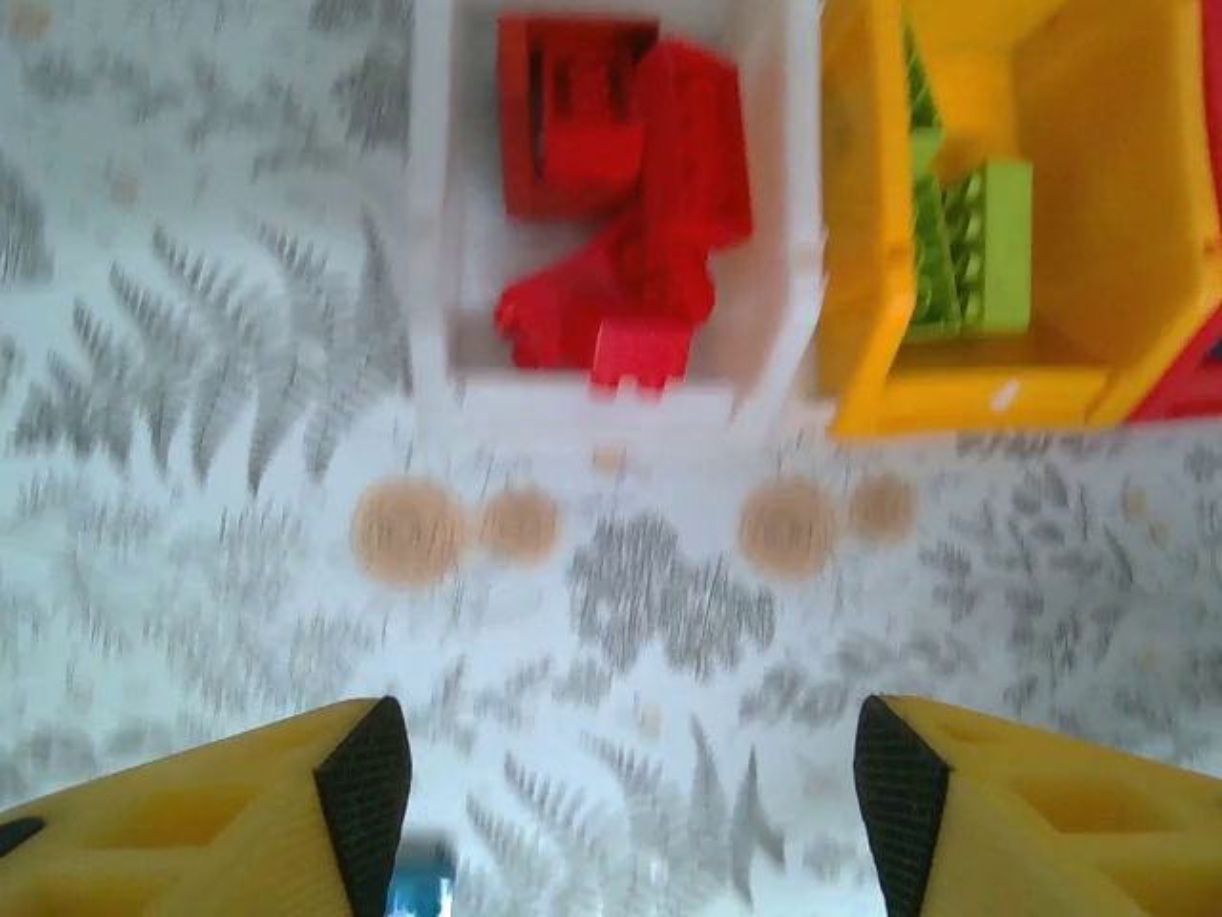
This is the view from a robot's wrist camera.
Q: Length of the straight line joining the yellow bin near (1075,86) and the green brick near (990,201) in centimeters?
A: Roughly 5.8 cm
Q: Please tell me how long the green brick near (990,201) is. [centimeters]
A: Roughly 6.5 cm
